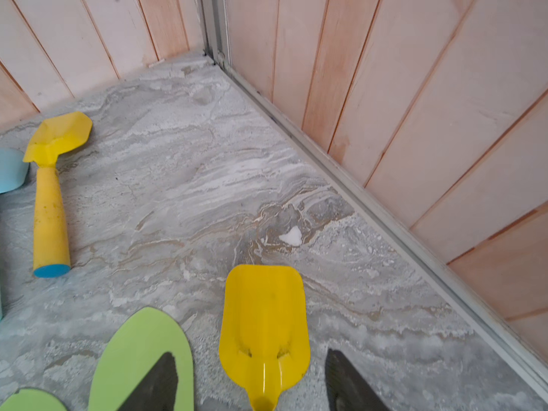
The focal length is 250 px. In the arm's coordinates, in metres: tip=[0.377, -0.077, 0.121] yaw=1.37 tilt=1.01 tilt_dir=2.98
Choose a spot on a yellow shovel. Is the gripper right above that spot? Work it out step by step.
Yellow shovel: at (265, 328)
Spot straight below the gripper: (261, 375)
Error right in the image: about 0.002 m
Error up in the image: about 0.028 m
Image right, in the arm's axes = (cos(yaw), sin(yaw)) = (cos(1.37), sin(1.37)) = (0.199, 0.980)
Image up, in the arm's axes = (-sin(yaw), cos(yaw)) = (-0.980, 0.199)
Move = error right * image right + error up * image up = 0.002 * (0.199, 0.980) + 0.028 * (-0.980, 0.199) = (-0.027, 0.008) m
Goal = tip + move = (0.377, -0.077) + (-0.027, 0.008) = (0.350, -0.069) m
Length of the move = sqrt((-0.027)^2 + 0.008^2) = 0.028 m
Lined up (within 0.02 m)? 0.028 >= 0.02, so no
